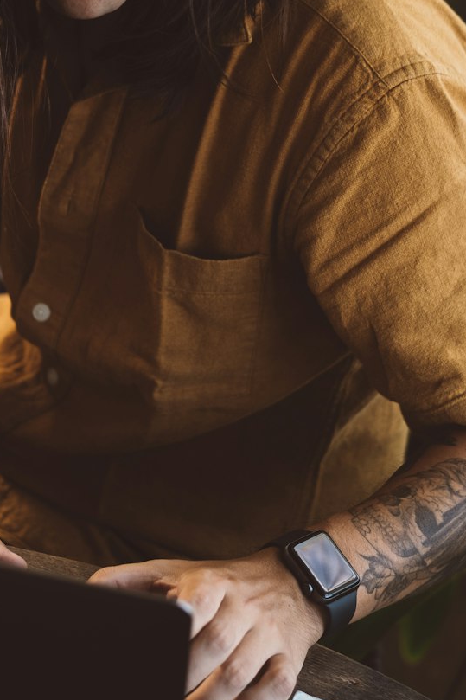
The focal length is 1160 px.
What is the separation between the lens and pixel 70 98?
1184 mm

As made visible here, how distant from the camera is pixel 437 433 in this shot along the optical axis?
3.41 ft

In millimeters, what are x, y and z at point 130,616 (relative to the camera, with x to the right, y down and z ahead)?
(-53, 138, 612)

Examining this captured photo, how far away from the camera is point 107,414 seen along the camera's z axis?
1.22 m

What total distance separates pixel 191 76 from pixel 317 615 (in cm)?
50

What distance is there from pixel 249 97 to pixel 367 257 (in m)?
0.20

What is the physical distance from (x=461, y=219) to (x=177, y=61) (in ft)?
1.01

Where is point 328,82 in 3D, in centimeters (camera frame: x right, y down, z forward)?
(8, -23, 99)

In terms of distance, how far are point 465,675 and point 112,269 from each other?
117 centimetres

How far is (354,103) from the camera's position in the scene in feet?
3.19

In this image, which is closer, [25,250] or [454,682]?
[25,250]

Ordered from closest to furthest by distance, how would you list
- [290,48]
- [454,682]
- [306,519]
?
1. [290,48]
2. [306,519]
3. [454,682]

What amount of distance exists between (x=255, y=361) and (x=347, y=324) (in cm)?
16

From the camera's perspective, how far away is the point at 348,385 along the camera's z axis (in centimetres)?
120

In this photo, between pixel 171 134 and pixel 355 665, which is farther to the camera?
pixel 171 134

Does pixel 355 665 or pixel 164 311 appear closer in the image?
pixel 355 665

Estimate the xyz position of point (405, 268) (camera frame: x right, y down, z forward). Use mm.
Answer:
(143, -68, 964)

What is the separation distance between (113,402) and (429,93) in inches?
18.4

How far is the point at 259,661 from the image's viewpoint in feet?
2.71

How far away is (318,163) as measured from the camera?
3.27 feet

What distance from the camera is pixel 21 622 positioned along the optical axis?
631mm

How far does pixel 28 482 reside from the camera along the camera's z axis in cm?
131

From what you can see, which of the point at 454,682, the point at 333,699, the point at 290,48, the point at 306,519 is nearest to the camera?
the point at 333,699
